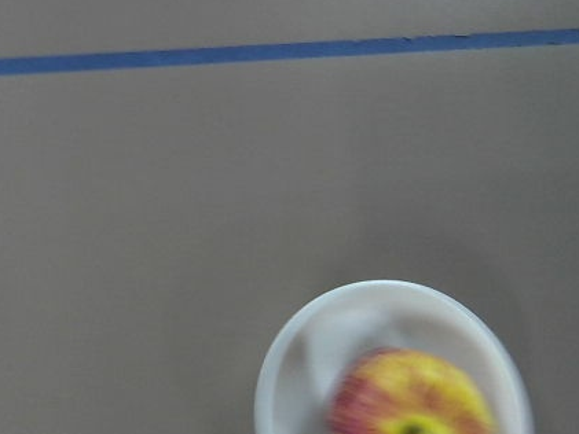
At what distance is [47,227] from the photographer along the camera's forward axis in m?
0.32

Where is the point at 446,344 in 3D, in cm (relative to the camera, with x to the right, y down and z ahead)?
(7.7, 6.3, 32.7)

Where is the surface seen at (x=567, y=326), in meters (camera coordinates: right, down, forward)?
(0.150, 0.059, 0.363)

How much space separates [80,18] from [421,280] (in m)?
0.24

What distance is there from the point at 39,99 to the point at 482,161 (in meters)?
0.25

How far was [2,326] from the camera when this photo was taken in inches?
12.23

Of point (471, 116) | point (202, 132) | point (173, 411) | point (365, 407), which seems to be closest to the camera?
point (365, 407)

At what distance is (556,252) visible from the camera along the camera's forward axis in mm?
370

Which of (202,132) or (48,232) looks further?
(202,132)

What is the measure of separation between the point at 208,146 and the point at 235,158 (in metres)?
0.02

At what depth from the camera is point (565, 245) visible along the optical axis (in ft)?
1.22

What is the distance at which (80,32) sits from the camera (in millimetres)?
344

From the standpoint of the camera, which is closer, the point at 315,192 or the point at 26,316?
the point at 26,316

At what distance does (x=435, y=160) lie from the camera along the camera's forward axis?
0.37 meters

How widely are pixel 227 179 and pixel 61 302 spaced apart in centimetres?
10.7

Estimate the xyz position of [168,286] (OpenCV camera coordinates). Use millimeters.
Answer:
(-63, 36, 329)

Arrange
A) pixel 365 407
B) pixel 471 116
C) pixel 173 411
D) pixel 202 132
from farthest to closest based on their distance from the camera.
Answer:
1. pixel 471 116
2. pixel 202 132
3. pixel 173 411
4. pixel 365 407

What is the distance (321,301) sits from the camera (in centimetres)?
29.5

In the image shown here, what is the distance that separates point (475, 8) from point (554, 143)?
0.303ft

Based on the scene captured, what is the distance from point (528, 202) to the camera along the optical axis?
37.2 centimetres

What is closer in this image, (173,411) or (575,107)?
(173,411)

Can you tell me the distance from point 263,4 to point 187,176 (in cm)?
11.2

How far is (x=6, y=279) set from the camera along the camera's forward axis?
1.033 ft
